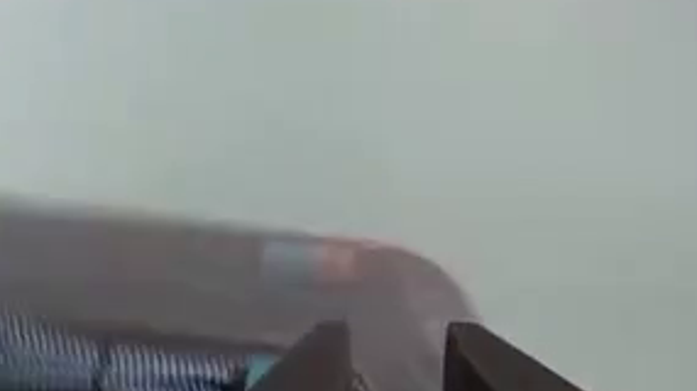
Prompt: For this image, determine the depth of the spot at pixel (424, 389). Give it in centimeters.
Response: About 26.1 centimeters

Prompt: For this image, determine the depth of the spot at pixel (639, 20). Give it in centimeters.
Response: About 33.8 centimeters

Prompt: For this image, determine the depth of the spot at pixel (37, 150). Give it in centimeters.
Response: About 26.9 centimeters

